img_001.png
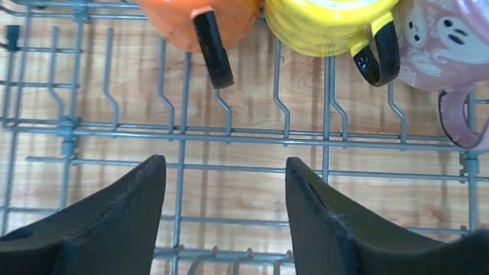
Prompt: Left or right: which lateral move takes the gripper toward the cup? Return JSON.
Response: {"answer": "right"}

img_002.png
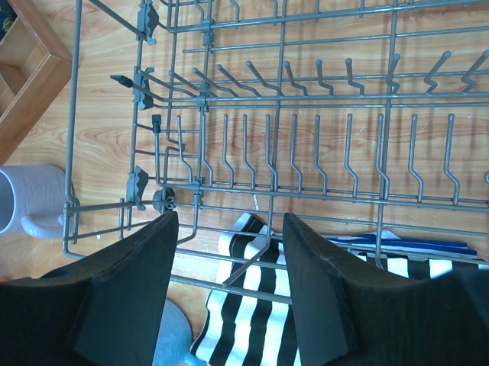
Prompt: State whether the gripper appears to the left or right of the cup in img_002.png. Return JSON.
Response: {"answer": "right"}

